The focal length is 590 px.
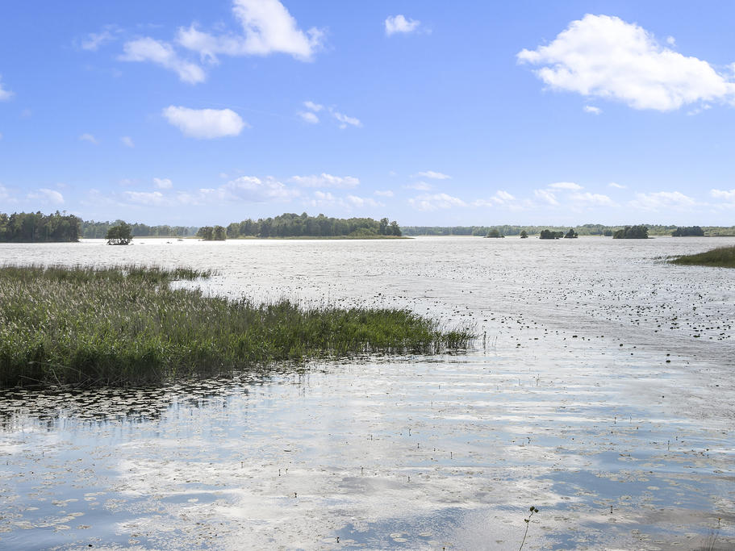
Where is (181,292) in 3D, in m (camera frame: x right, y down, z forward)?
(-10.69, 0.98, 33.58)

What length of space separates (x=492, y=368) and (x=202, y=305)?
47.8 ft

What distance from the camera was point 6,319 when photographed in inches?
800

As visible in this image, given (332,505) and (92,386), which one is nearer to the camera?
(332,505)

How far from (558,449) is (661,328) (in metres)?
22.2

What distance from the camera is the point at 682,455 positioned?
1099cm

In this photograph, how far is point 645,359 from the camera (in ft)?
72.2

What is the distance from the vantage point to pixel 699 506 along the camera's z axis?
865 centimetres

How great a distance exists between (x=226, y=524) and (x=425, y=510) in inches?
108

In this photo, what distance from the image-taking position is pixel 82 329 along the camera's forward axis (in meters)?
19.1

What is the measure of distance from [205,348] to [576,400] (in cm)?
1117

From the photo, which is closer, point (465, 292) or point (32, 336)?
point (32, 336)

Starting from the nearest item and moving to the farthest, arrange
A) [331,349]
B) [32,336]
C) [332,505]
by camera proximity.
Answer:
[332,505], [32,336], [331,349]

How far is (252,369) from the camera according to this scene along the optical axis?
62.2 feet

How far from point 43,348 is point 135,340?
8.08ft

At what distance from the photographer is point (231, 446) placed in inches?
436

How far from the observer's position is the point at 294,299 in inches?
1558

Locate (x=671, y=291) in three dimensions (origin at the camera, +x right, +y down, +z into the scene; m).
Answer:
(25.94, 1.39, 50.73)

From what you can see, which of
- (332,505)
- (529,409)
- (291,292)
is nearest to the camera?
(332,505)

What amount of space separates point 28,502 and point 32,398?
687 cm

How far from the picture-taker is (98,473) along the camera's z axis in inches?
377

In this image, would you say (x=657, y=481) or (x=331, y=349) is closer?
(x=657, y=481)

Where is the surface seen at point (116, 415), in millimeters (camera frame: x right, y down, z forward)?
(-5688, 3166, 13185)
